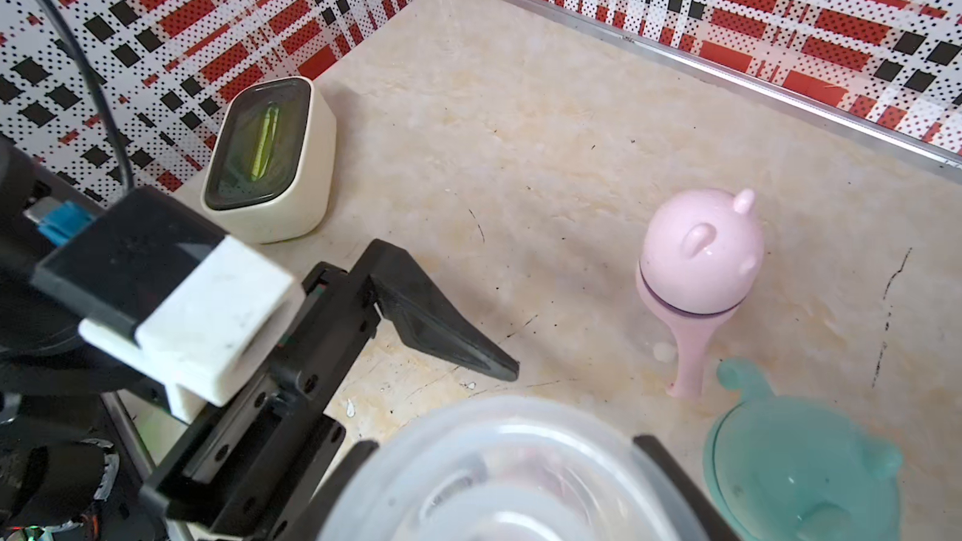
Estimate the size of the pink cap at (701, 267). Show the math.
Physical size ~ 7.0 cm
Edge pixels: (701, 190), (702, 314)
Apparent size = sqrt((702 - 701)**2 + (314 - 190)**2) = 124 px
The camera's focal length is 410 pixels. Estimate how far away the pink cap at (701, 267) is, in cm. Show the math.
Distance = focal length * physical size / apparent size = 410 * 7.0 / 124 = 23.1 cm
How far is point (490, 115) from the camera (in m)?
0.554
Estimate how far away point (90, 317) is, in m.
0.105
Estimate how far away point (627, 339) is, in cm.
38.7
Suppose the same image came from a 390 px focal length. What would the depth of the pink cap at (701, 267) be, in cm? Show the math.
Distance = focal length * physical size / apparent size = 390 * 7.0 / 124 = 22.0 cm
